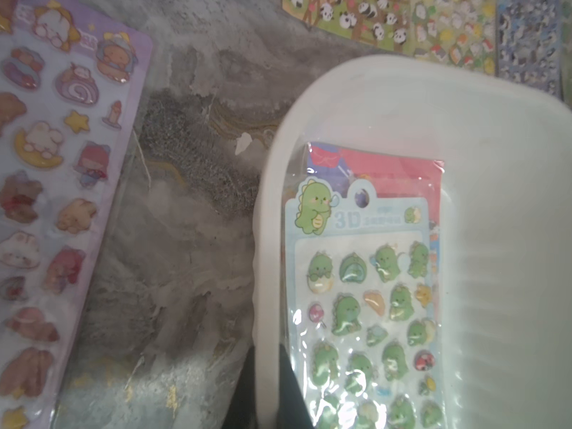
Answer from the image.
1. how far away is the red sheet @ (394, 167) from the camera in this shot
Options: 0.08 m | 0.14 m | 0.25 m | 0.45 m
0.14 m
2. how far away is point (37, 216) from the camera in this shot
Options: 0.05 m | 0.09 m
0.09 m
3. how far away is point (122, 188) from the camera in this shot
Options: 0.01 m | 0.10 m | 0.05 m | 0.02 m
0.10 m
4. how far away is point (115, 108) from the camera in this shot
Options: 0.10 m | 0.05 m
0.10 m
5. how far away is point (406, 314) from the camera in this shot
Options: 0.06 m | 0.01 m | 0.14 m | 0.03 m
0.14 m
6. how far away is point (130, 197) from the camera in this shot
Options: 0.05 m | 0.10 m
0.10 m
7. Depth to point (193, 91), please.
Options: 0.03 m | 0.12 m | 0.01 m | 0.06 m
0.12 m
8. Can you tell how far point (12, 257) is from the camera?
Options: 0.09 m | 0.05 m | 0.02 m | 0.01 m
0.09 m
